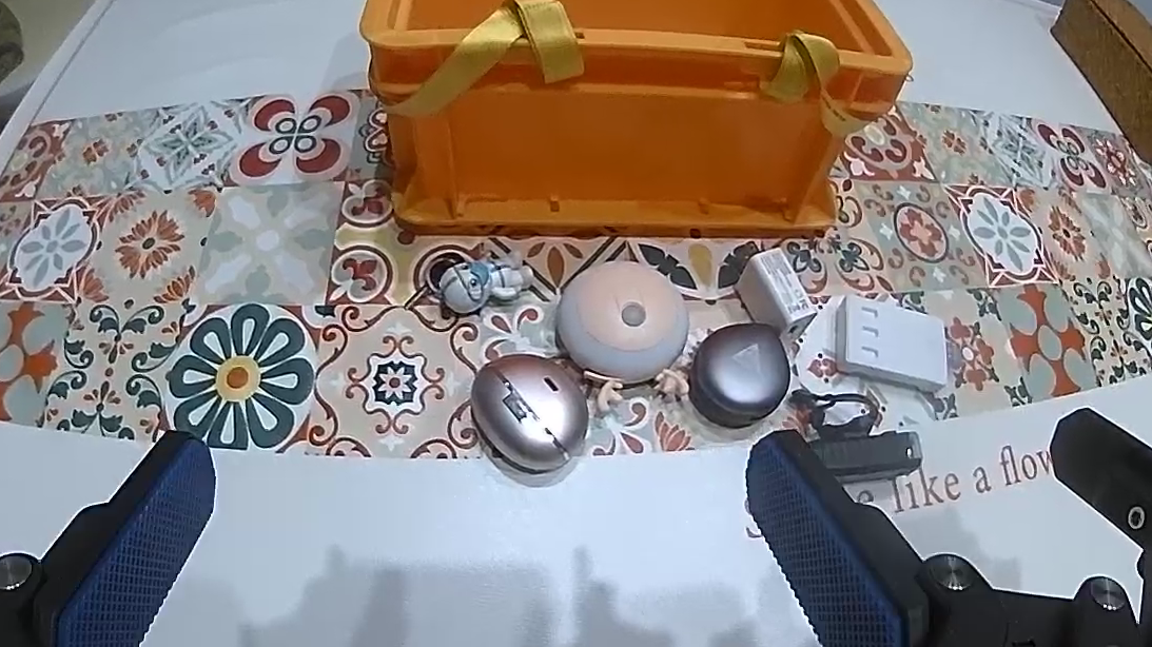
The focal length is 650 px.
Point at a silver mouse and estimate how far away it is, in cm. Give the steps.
Location: (528, 414)
Edges: (522, 354), (538, 473)
Size in the image = sqrt((538 - 522)^2 + (473 - 354)^2) = 120 px
Physical size ≈ 6.0 cm
Depth = focal length * physical size / size in the image = 650 * 6.0 / 120 = 32.5 cm
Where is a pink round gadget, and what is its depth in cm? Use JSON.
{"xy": [623, 322], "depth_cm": 32.7}
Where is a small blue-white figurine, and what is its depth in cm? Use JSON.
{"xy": [479, 282], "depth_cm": 35.4}
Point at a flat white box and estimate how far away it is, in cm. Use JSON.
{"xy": [892, 344], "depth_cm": 32.7}
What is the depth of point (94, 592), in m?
0.066
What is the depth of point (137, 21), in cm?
59.5
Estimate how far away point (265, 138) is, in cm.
46.7
